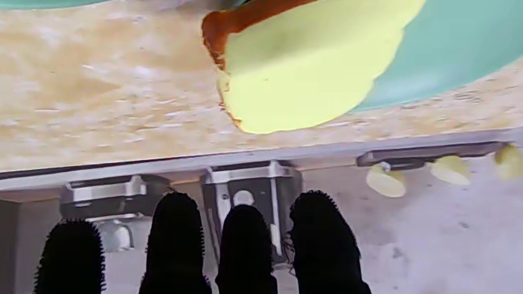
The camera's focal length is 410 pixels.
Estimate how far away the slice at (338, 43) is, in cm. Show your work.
Actual span ≈ 10.2 cm
Edge pixels: (216, 81), (409, 22)
Span in pixels = √((409 - 216)² + (81 - 22)²) = 202 px
Depth = focal length · actual span / span in pixels = 410 · 10.2 / 202 = 20.7 cm
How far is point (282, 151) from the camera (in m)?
0.445
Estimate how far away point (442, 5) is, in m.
0.208
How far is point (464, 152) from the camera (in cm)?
49.1
